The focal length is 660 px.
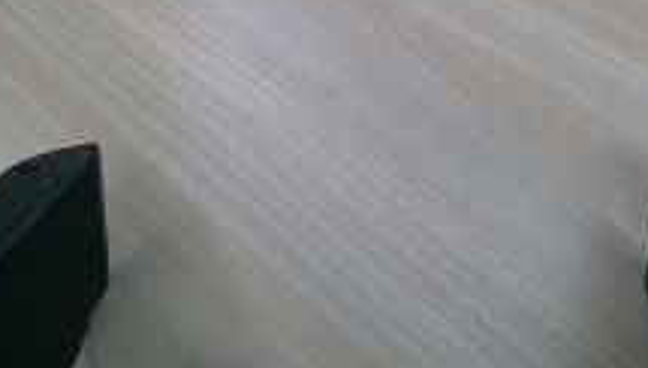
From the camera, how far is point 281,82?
0.399 ft

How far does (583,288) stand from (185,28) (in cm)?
8.5

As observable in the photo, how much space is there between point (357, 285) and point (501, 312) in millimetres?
23

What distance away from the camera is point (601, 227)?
0.111 meters

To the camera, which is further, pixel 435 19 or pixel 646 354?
pixel 435 19

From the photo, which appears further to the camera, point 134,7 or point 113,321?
point 134,7

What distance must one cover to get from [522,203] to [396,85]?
3.1 cm

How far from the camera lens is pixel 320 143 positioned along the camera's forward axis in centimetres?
11.7

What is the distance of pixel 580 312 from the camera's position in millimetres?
106

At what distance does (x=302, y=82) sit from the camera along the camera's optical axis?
0.122 m

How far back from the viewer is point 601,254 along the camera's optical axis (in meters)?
0.110

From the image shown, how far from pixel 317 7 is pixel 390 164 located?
0.036m

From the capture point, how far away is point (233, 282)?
4.23 inches

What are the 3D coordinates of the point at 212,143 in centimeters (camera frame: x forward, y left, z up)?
(11.7, 2.0, 0.7)

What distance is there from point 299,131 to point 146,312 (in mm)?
40

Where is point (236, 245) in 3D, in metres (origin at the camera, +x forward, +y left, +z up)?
(0.110, 0.014, -0.010)

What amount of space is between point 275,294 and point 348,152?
28 millimetres

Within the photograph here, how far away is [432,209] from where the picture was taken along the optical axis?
112 mm

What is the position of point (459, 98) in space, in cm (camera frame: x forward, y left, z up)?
(12.0, -2.5, 1.6)

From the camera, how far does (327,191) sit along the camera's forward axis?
113 mm

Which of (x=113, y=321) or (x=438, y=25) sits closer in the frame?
(x=113, y=321)
